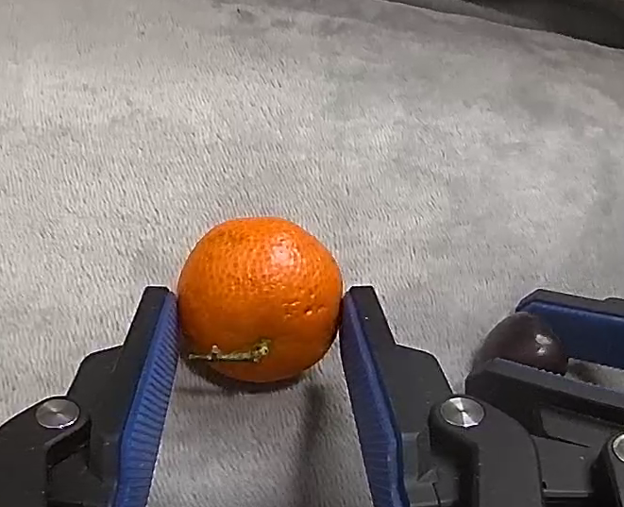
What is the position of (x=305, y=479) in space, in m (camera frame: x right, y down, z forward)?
(-0.001, 0.051, 0.124)

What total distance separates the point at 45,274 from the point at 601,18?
294 millimetres

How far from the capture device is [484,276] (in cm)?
16.6

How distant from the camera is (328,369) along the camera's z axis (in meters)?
0.14

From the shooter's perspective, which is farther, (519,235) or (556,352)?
(519,235)

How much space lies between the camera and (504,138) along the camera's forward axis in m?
0.20

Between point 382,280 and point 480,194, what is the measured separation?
5.2cm

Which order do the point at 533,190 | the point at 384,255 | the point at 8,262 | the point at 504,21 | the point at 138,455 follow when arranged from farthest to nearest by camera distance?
the point at 504,21 → the point at 533,190 → the point at 384,255 → the point at 8,262 → the point at 138,455

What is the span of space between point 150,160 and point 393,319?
7.9 cm

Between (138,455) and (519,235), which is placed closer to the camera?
(138,455)

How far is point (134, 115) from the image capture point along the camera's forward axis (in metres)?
0.16

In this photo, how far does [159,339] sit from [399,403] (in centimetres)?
4.5

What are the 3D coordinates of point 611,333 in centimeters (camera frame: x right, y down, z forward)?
(7.9, 2.4, 13.9)

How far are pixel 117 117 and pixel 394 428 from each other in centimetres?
12.2

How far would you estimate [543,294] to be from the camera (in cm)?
15.3

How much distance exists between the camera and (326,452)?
12.9 cm

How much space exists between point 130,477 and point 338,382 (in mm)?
70

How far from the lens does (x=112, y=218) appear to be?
0.14 m

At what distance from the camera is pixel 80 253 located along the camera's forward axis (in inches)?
5.32

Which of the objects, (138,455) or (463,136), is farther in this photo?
(463,136)

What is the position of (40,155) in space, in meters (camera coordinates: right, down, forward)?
(-0.074, -0.025, 0.145)

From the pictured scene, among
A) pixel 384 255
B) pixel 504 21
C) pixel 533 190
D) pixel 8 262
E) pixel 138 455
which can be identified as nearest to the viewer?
pixel 138 455

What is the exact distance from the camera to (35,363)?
4.64 inches
